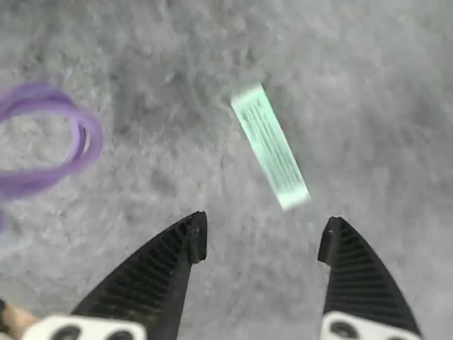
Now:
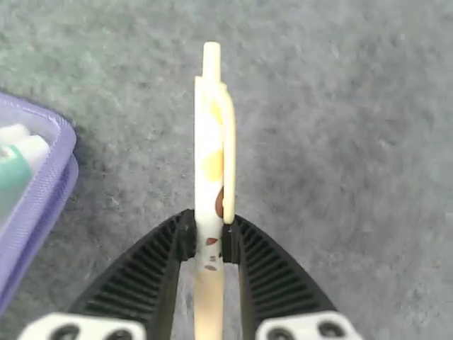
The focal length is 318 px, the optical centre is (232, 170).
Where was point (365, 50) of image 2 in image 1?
out of view
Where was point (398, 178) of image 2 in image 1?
out of view
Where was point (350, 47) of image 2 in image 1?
out of view
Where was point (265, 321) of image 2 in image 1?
on the gripper
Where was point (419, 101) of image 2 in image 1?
out of view
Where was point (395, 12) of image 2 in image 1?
out of view
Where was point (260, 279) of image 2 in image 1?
on the gripper
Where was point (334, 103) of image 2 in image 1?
out of view
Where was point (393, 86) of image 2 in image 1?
out of view
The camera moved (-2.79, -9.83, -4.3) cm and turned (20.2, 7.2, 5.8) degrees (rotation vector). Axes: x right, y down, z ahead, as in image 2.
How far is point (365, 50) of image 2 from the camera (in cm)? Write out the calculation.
Match in image 1: out of view, so can't triangulate
Depth: about 19.5 cm
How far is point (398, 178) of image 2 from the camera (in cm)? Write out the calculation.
Match in image 1: out of view, so can't triangulate
Depth: about 20.4 cm
